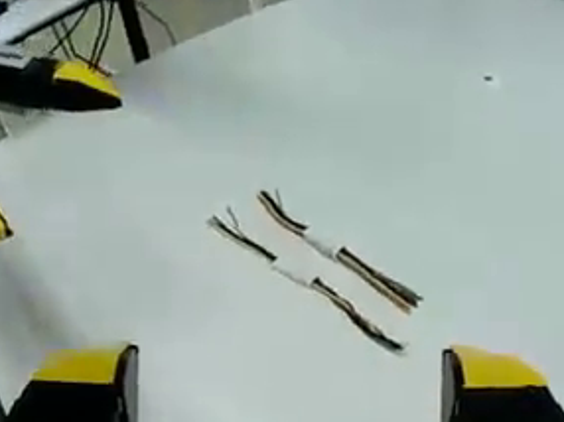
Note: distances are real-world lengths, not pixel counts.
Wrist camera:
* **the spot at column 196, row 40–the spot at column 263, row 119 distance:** 34.9 centimetres
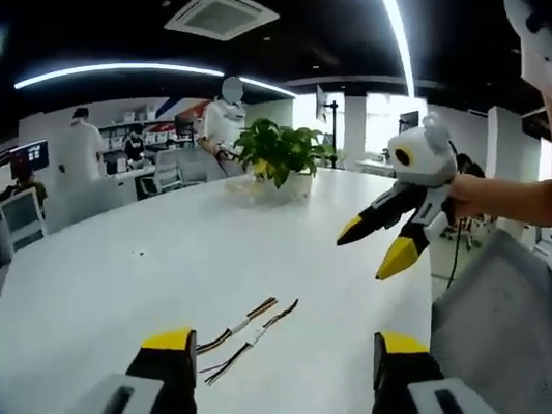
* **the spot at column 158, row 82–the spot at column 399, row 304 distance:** 615.2 centimetres
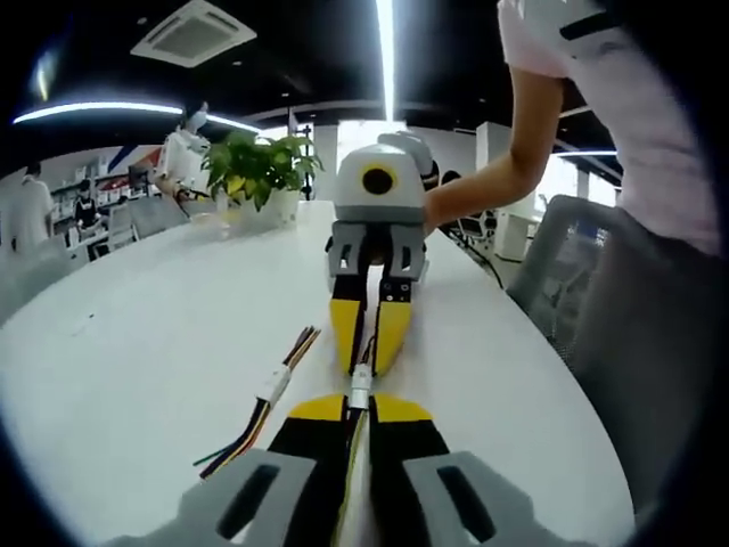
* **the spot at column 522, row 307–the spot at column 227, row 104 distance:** 557.8 centimetres
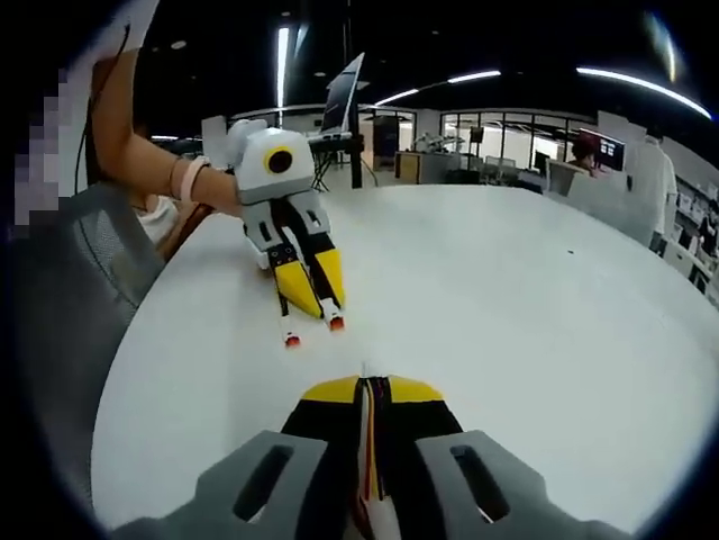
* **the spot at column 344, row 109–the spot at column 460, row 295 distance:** 55.6 centimetres
